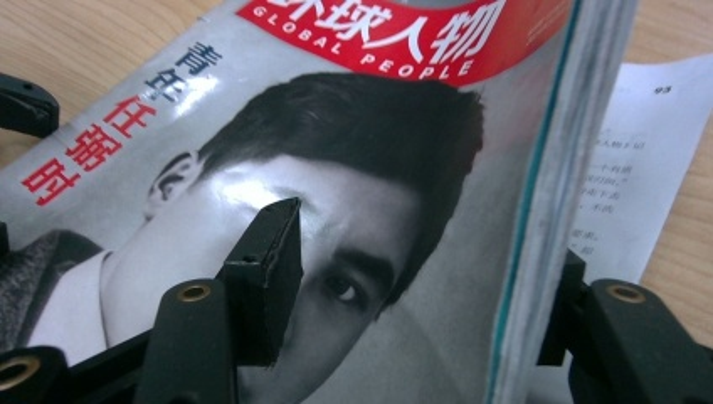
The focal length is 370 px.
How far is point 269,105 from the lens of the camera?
15.4 centimetres

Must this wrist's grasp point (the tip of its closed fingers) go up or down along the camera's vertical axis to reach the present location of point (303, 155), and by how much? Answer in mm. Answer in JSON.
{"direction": "up", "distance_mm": 22}

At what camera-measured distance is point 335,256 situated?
0.098 m

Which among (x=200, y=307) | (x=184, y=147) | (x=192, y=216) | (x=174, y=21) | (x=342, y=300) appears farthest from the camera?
(x=174, y=21)

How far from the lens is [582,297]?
0.071 m

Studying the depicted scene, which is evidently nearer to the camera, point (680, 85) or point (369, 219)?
point (369, 219)

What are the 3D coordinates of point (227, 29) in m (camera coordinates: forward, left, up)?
(0.177, 0.062, 0.084)

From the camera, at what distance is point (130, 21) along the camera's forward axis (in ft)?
0.654

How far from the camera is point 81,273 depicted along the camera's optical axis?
119 millimetres

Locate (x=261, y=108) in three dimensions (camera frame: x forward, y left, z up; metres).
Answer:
(0.153, 0.039, 0.039)

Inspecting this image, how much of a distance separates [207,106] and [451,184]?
0.108 meters

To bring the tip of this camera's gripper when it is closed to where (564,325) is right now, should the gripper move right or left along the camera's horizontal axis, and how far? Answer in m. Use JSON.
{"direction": "right", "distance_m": 0.033}

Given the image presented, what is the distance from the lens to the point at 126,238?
0.129 meters

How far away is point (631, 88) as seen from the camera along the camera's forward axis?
0.149 metres

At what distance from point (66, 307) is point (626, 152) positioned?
18.7 cm

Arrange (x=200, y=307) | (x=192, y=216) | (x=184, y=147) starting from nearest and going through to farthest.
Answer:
(x=200, y=307), (x=192, y=216), (x=184, y=147)

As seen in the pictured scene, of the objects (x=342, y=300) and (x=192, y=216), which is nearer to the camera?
(x=342, y=300)

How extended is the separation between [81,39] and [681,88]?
285mm

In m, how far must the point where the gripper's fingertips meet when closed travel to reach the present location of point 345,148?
0.032

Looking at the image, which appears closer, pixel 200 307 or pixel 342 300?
pixel 200 307

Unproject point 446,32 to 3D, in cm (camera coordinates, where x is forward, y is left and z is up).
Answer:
(16.2, -4.0, 7.5)

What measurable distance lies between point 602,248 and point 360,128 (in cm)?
9.1

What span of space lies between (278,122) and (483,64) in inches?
3.36

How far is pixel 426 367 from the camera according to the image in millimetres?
86

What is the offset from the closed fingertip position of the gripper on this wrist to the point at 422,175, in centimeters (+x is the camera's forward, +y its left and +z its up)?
(0.5, -1.3, 1.5)

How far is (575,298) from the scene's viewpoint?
0.236 ft

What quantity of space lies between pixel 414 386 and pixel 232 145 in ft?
0.352
